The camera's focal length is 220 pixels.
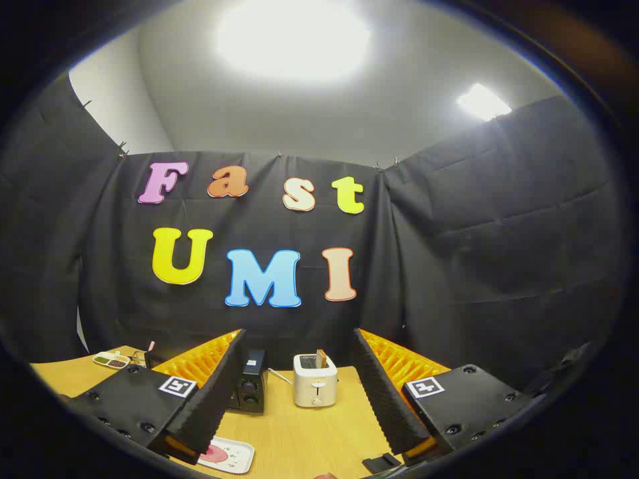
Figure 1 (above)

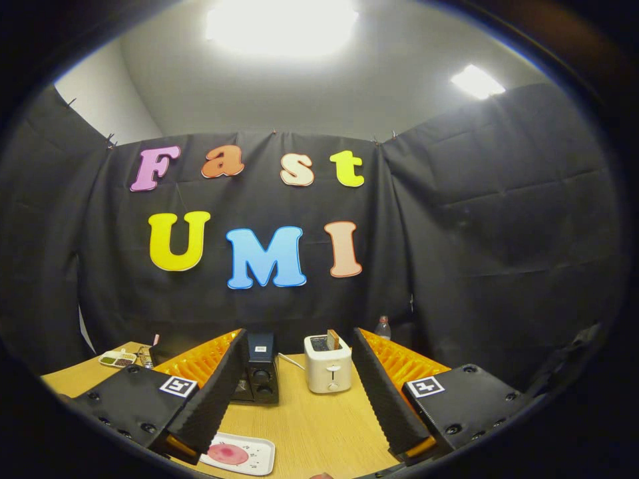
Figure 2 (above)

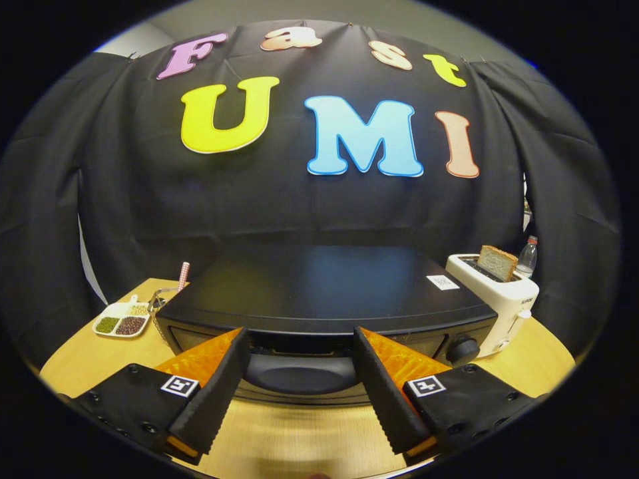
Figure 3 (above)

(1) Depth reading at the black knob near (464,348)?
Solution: Roughly 150 millimetres
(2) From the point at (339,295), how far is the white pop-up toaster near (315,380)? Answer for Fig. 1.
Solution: Roughly 593 millimetres
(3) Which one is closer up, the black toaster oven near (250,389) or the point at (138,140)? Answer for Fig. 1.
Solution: The black toaster oven near (250,389)
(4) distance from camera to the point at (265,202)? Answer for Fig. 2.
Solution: Roughly 1034 millimetres
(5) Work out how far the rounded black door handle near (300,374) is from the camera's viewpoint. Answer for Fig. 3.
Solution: Roughly 121 millimetres
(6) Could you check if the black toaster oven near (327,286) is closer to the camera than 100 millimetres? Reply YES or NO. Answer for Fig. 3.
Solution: NO
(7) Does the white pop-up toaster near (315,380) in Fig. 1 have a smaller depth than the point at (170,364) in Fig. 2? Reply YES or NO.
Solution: NO
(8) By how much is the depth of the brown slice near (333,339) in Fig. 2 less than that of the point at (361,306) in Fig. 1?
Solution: 476 millimetres
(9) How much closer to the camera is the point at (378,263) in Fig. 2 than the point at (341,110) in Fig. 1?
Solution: 1024 millimetres
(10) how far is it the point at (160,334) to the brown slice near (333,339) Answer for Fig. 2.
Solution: Roughly 794 millimetres
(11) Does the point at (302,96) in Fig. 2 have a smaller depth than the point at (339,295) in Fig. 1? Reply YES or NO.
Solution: NO
